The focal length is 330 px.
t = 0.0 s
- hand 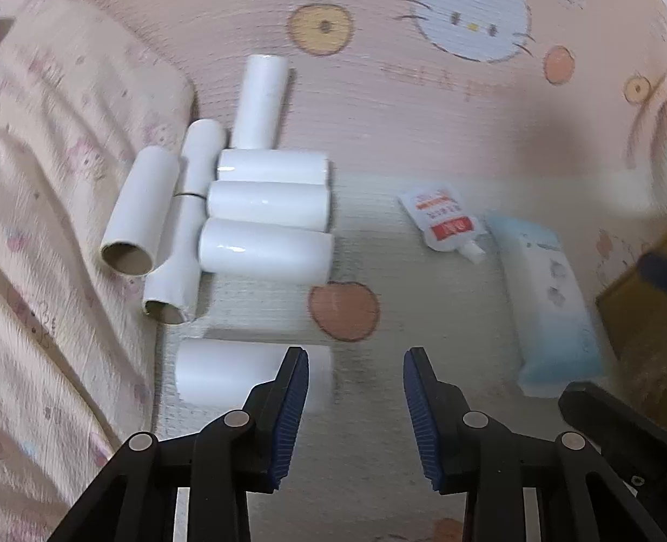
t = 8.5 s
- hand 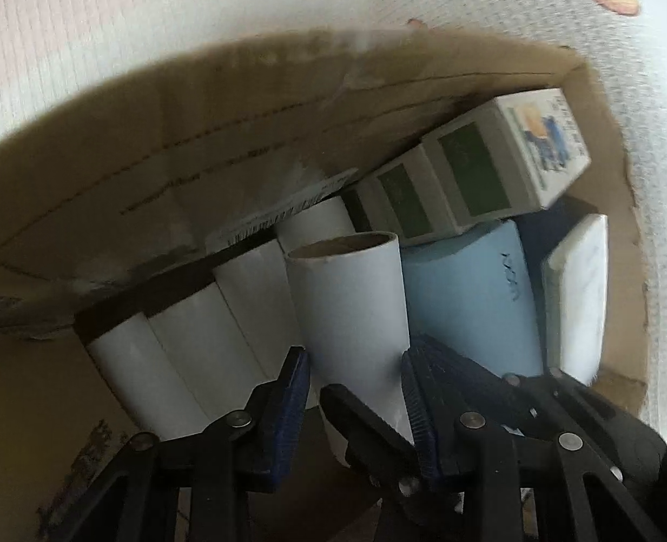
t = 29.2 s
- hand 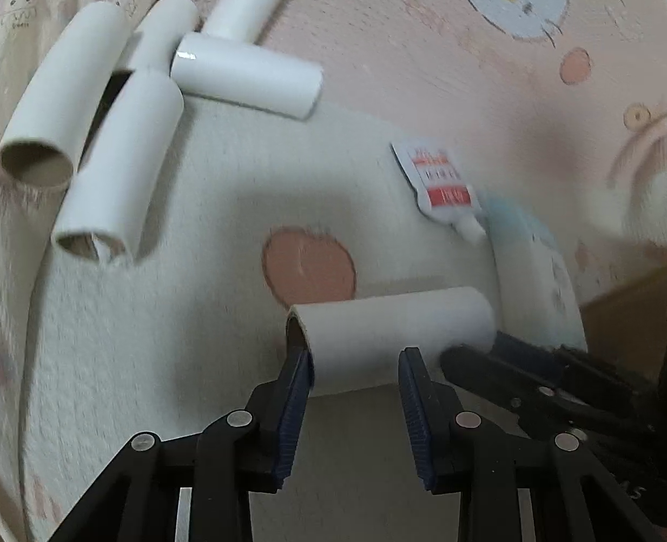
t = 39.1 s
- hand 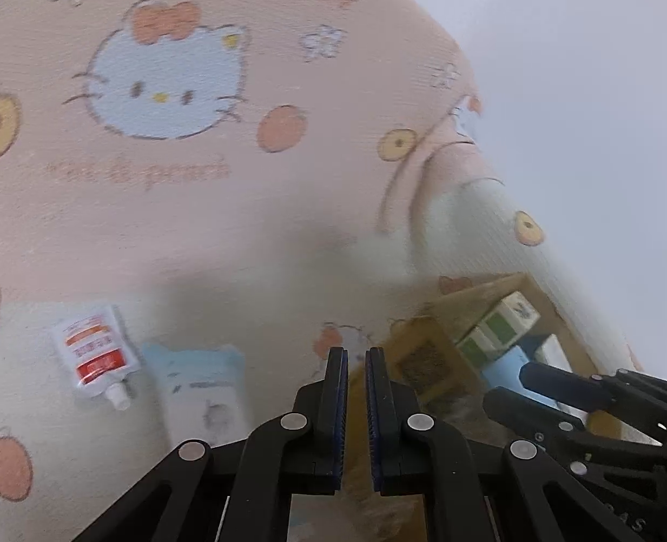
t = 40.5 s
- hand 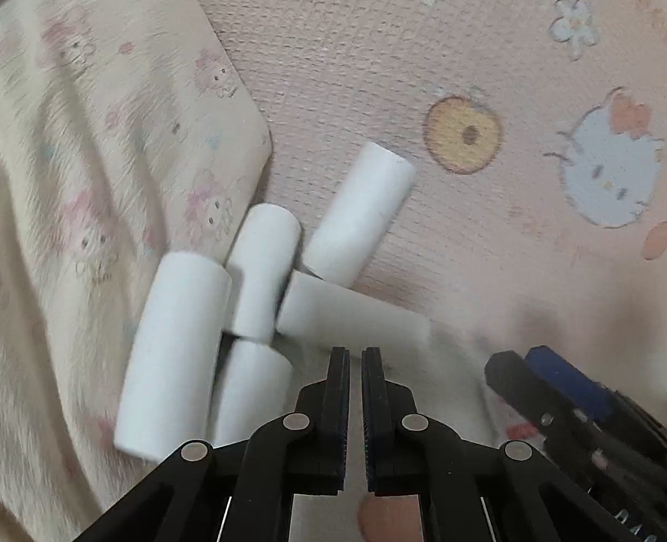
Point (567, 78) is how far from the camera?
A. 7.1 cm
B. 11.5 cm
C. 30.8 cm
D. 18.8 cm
D
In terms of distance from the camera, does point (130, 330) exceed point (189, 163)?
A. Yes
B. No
B
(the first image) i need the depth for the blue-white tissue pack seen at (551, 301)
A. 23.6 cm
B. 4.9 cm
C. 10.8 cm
A
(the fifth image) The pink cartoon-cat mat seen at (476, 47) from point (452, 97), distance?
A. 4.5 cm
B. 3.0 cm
A
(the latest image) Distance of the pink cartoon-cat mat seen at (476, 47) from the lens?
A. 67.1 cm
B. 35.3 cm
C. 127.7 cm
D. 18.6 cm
D
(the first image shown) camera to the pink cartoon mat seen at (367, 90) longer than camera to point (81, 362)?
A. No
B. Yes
B
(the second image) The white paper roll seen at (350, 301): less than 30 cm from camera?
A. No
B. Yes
B
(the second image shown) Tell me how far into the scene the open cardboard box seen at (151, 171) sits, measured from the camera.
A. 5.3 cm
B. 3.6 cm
A
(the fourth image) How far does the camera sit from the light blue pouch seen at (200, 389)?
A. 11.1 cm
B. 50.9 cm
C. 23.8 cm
C
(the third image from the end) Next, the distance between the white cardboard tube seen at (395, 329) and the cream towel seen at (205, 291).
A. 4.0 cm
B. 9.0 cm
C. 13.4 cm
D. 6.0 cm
B
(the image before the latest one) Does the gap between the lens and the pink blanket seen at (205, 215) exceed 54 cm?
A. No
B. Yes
A
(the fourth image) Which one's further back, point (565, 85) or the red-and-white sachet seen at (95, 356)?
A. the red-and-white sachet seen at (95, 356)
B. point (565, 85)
B
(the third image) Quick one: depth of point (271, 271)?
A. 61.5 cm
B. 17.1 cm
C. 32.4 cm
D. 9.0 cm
B
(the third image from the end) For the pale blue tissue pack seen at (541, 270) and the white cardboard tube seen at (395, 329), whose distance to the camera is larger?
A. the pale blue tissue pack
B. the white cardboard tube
A
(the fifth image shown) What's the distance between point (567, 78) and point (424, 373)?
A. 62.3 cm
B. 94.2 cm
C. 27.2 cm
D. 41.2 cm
C
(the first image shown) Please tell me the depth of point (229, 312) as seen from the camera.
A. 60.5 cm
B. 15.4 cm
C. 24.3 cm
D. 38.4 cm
C
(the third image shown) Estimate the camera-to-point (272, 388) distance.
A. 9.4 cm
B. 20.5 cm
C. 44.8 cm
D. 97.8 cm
A
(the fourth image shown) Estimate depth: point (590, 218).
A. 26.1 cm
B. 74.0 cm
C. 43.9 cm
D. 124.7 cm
C
